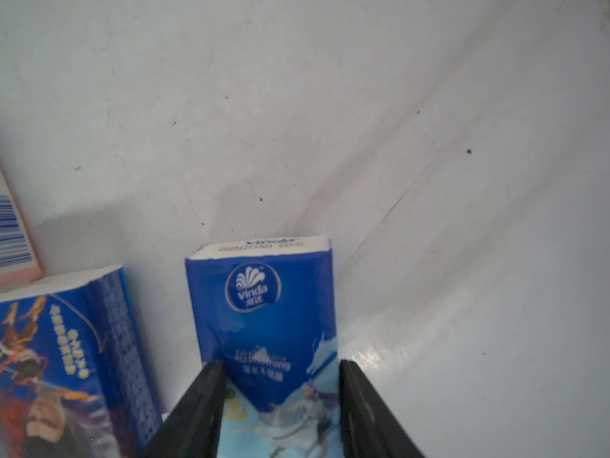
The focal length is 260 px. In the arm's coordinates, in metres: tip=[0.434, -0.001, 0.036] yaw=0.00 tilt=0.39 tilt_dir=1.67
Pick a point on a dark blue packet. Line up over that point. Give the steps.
Dark blue packet: pixel (262, 309)
Spot straight below the gripper: (283, 375)
Offset right in the image ≈ -0.006 m
Offset up in the image ≈ 0.028 m
Image right, in the arm's axes = (cos(yaw), sin(yaw)) = (cos(0.00), sin(0.00)) = (1.000, 0.000)
Image up, in the arm's axes = (-sin(yaw), cos(yaw)) = (0.000, 1.000)
Move = offset right × image right + offset up × image up = -0.006 × (1.000, 0.000) + 0.028 × (0.000, 1.000) = (-0.006, 0.028) m
Target = tip + move = (0.434, -0.001) + (-0.006, 0.028) = (0.428, 0.027) m
Length of the move = √((-0.006)² + 0.028²) = 0.029 m
Lined up before the move (within 0.02 m)? 0.029 ≥ 0.02, so no
